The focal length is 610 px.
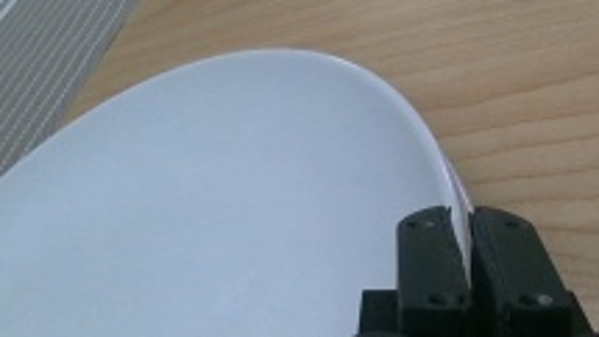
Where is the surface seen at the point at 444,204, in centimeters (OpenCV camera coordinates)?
(2.8, 0.7, 11.3)

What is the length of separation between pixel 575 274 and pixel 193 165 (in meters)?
0.126

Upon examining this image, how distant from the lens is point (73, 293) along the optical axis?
209 millimetres

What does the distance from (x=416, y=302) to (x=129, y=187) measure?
162 millimetres

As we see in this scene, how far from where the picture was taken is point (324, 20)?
25.6 cm

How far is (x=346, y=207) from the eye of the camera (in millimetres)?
163

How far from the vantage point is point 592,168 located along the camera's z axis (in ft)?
0.472

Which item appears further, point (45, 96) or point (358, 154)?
point (45, 96)

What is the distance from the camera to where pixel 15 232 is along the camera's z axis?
0.752ft

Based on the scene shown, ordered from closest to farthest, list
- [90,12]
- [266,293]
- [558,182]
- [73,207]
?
[558,182], [266,293], [73,207], [90,12]

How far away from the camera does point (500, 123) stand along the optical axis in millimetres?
170

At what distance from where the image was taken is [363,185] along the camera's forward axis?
16.1 cm

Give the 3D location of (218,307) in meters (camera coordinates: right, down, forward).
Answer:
(-0.022, 0.040, 0.178)

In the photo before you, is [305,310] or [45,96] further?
[45,96]

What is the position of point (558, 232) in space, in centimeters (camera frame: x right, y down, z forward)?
(6.3, 1.5, 13.8)

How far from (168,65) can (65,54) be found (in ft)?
0.335

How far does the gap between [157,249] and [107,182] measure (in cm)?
3.6

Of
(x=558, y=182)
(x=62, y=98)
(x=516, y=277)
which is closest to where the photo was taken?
(x=516, y=277)

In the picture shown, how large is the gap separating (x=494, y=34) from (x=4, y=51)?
1.125 feet

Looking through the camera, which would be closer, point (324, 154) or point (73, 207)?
point (324, 154)

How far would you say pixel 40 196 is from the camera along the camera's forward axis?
0.759 ft

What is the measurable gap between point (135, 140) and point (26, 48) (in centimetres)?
22.7

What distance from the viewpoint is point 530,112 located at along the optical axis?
0.545 feet
